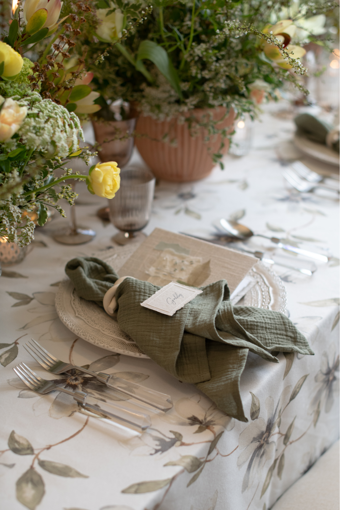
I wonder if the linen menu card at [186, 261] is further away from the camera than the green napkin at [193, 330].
Yes.
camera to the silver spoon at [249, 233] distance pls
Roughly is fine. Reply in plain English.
Maybe 863 millimeters.
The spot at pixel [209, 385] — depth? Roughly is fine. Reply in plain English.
The depth is 547 millimeters.
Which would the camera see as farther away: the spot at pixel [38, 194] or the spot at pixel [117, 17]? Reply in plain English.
The spot at pixel [117, 17] is further away.
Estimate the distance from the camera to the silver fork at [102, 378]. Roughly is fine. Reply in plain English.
Around 575 millimeters.
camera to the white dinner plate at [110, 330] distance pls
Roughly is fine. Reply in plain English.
629 millimeters from the camera.
